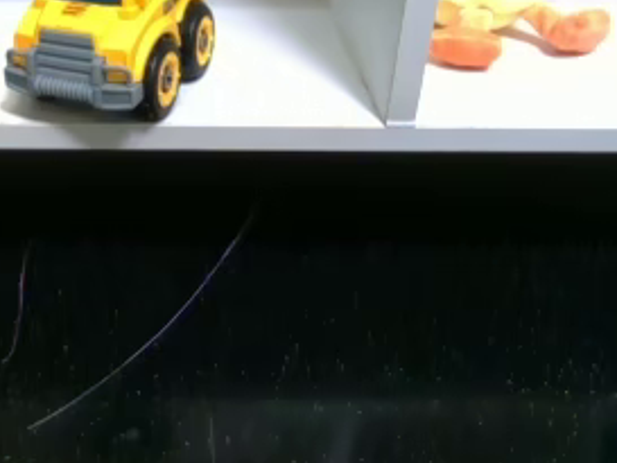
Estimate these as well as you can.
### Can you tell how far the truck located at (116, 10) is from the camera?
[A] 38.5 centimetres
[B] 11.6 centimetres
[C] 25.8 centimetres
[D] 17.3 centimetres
[C] 25.8 centimetres

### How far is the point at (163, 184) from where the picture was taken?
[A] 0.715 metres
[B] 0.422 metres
[B] 0.422 metres

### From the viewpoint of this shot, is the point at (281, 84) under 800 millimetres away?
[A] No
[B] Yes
[B] Yes

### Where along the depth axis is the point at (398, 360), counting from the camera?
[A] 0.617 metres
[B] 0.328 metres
[B] 0.328 metres

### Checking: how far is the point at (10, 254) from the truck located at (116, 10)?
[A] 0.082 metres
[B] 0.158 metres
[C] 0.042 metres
[B] 0.158 metres

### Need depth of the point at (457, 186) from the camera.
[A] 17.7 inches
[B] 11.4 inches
[A] 17.7 inches

